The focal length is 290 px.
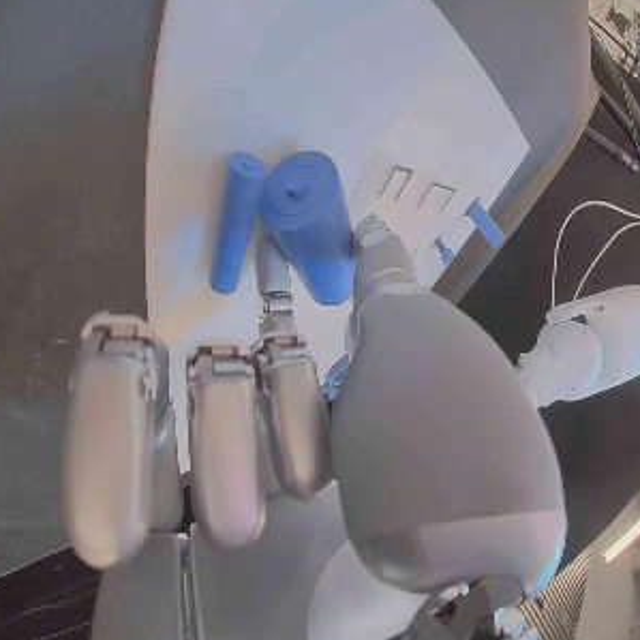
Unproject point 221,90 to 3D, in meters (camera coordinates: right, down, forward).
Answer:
(-0.033, -0.059, 0.080)

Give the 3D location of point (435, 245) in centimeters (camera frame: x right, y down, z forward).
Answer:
(11.5, -6.0, 27.0)

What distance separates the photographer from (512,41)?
0.134 meters

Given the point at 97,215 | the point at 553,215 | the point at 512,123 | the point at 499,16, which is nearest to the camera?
the point at 97,215

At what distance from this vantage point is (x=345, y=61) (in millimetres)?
95

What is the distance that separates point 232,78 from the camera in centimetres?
7.9

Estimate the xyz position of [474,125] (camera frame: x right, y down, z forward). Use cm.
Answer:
(11.2, -11.6, 17.5)

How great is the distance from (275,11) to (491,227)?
0.254m

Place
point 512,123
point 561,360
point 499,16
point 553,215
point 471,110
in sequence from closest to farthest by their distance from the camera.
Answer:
point 499,16 < point 471,110 < point 512,123 < point 561,360 < point 553,215

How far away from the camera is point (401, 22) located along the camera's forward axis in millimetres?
93

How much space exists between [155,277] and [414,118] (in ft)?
0.478

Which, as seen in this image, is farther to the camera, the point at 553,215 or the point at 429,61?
the point at 553,215

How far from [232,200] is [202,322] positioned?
76 millimetres

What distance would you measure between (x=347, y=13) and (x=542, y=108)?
0.297 meters

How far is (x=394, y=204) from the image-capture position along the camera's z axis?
0.537ft

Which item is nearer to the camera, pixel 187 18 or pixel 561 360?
pixel 187 18

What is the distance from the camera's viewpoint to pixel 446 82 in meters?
0.131

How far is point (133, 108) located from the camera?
69mm

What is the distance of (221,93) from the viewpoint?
0.080 metres

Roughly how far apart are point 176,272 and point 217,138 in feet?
0.174

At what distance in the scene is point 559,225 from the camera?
1.765ft

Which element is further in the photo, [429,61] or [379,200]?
[379,200]

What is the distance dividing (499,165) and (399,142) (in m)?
0.192
